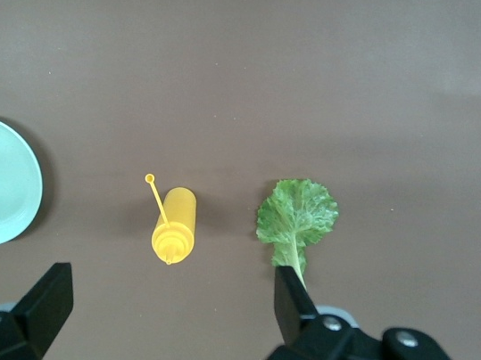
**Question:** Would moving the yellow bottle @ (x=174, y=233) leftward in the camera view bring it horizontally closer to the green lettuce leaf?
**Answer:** No.

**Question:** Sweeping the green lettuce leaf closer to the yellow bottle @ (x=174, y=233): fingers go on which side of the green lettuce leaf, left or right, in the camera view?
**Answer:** Right.

